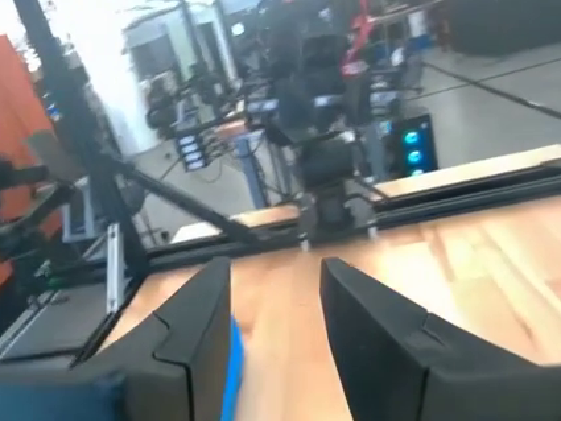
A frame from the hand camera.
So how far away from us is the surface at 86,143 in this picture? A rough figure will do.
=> 658 millimetres
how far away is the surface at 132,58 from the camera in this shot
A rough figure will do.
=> 4046 millimetres
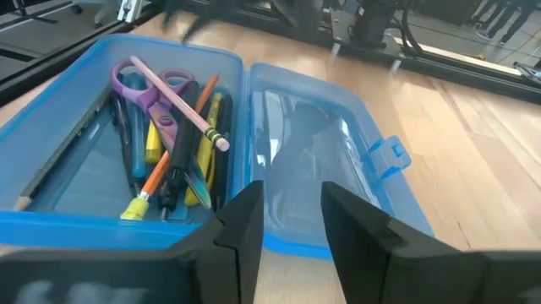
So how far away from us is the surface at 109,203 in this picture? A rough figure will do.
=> 180 millimetres
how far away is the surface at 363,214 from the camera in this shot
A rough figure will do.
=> 75 millimetres
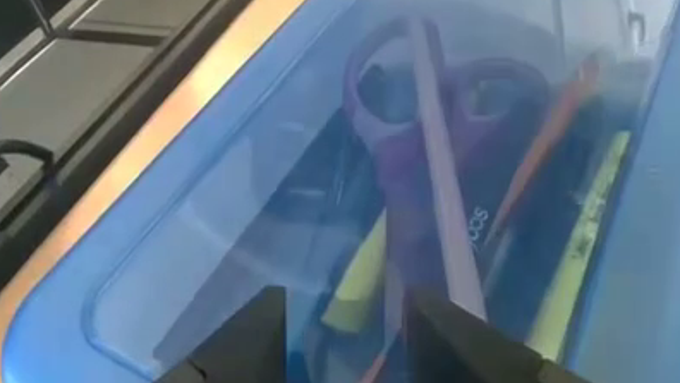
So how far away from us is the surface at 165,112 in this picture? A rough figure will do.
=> 267 millimetres
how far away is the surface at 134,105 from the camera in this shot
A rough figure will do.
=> 269 millimetres
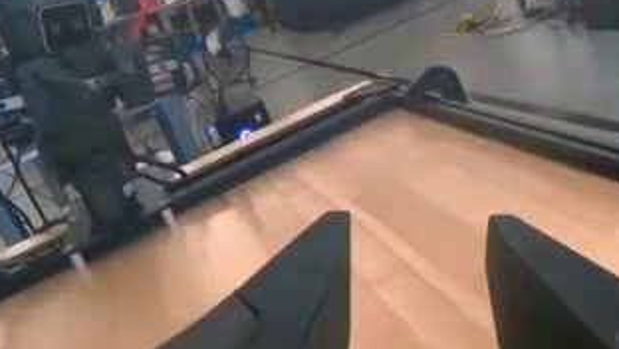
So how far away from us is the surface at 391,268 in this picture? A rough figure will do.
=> 485 millimetres
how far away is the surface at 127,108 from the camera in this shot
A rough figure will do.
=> 587 millimetres
